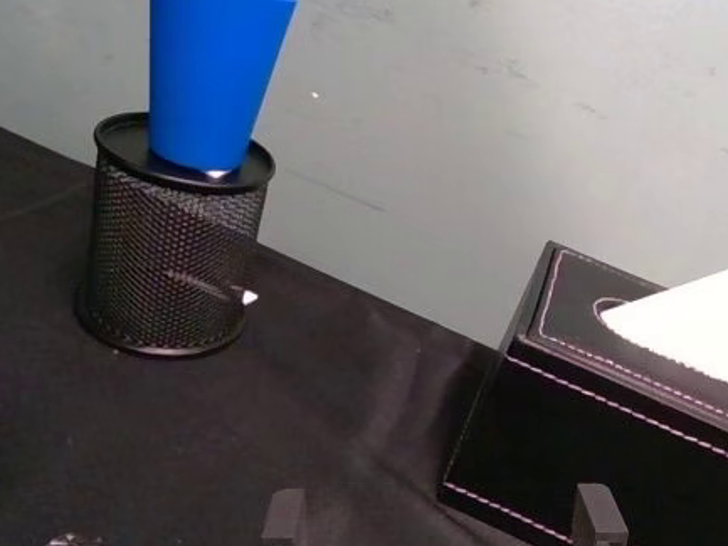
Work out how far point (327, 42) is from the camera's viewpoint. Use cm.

Roughly 68 centimeters.

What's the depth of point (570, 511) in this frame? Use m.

Roughly 0.28 meters.

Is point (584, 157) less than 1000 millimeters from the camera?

Yep.

